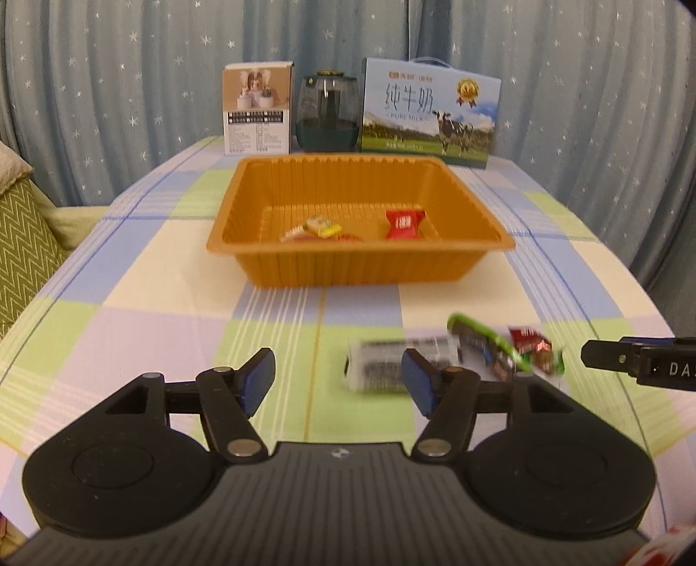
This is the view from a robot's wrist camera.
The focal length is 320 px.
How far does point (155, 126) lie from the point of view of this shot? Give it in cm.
Depth: 76.0 centimeters.

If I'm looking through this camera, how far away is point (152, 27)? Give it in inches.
Estimated at 22.4 inches.

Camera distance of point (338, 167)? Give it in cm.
It's 40.1 centimeters away.

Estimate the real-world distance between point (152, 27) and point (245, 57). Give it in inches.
Around 12.1 inches.

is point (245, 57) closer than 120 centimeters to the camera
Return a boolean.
True

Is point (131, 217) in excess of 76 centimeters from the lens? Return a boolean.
False

